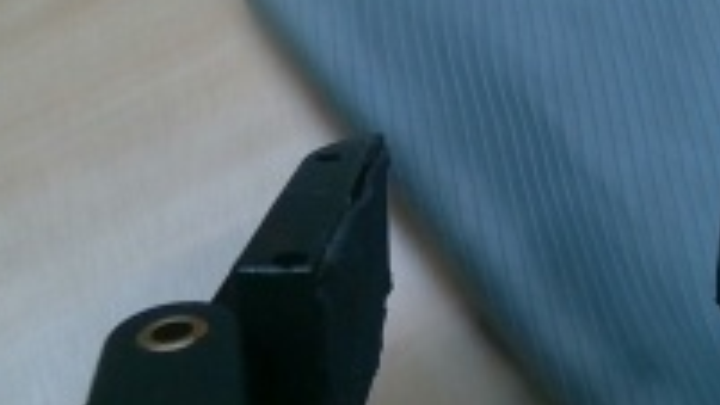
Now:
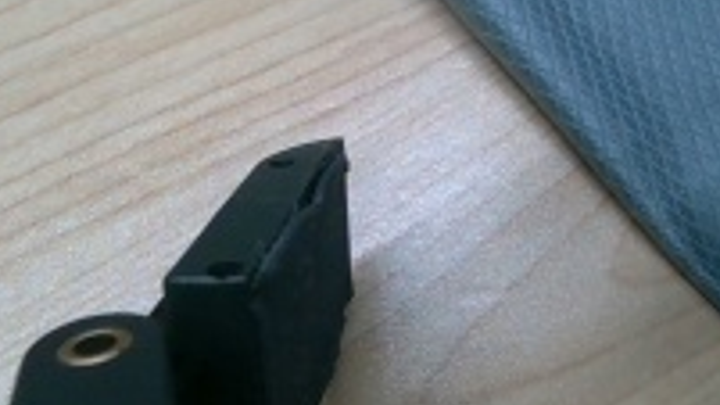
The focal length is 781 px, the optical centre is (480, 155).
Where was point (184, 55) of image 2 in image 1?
out of view
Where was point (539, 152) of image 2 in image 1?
out of view
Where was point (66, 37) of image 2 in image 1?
out of view
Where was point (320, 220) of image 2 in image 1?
on the gripper
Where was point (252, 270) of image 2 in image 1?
on the gripper
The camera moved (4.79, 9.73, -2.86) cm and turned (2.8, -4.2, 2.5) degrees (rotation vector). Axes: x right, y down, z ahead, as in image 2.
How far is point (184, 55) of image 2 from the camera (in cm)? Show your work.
Match in image 1: out of view, so can't triangulate
Estimated depth ≈ 12.9 cm
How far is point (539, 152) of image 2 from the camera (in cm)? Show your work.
Match in image 1: out of view, so can't triangulate
Estimated depth ≈ 12.0 cm
